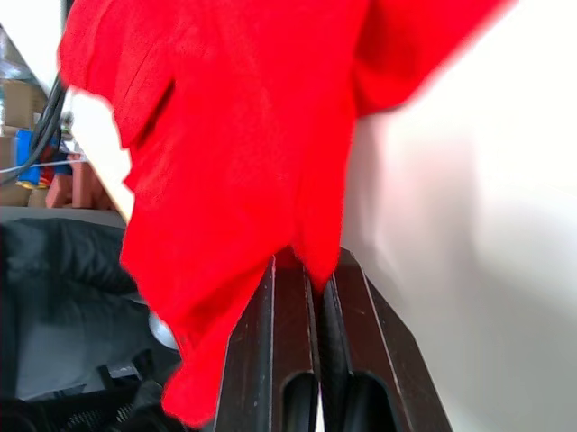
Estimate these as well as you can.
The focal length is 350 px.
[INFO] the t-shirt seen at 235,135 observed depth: 10.8 cm
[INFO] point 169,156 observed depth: 14.6 cm
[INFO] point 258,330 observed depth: 6.3 cm
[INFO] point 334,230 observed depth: 7.5 cm
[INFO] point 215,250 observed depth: 11.7 cm
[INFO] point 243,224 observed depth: 10.5 cm
